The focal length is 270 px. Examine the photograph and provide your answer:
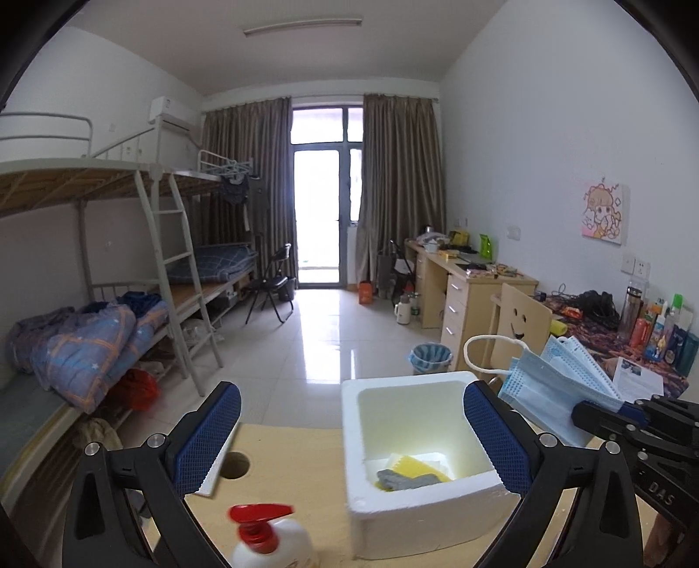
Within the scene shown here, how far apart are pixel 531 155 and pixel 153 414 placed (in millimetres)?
3054

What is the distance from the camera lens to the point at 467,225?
265.2 cm

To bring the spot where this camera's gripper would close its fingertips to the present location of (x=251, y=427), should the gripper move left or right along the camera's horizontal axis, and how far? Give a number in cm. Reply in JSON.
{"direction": "left", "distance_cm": 18.1}

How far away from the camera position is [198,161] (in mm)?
1728

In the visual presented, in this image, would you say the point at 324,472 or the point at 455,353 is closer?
the point at 324,472

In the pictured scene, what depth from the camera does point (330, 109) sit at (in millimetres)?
3013

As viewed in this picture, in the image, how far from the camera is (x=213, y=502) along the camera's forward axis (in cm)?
26.8

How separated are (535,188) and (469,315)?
3.396 ft

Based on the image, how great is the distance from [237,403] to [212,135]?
417.4 centimetres

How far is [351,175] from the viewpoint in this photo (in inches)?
131.00

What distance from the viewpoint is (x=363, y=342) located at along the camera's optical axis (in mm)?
2319

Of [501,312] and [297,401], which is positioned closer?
[501,312]

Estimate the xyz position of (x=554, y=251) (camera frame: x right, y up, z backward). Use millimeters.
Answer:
(1269, 332, -1314)

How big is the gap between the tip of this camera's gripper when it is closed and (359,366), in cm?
189.0

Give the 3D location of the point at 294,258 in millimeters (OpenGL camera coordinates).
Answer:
(-775, 628, -3552)

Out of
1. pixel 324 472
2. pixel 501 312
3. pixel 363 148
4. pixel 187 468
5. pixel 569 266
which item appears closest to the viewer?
pixel 187 468

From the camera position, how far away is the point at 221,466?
0.325 meters

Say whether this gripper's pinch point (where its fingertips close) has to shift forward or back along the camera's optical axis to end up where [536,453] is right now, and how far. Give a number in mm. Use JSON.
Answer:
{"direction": "back", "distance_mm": 72}

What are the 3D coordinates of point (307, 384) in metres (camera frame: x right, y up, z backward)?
(-0.294, -0.538, -1.739)

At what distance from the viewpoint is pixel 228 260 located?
2858 millimetres

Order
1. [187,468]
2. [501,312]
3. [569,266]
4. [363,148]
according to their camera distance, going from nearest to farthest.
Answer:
[187,468]
[501,312]
[569,266]
[363,148]

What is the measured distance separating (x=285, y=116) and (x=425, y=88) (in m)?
1.999

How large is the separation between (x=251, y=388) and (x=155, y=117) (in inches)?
77.54

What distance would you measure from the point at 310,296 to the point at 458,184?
7.658ft

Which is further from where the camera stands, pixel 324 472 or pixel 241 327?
pixel 241 327

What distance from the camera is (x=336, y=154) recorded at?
325.1cm

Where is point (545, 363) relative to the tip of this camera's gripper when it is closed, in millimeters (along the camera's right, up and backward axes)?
(126, -4, -8)
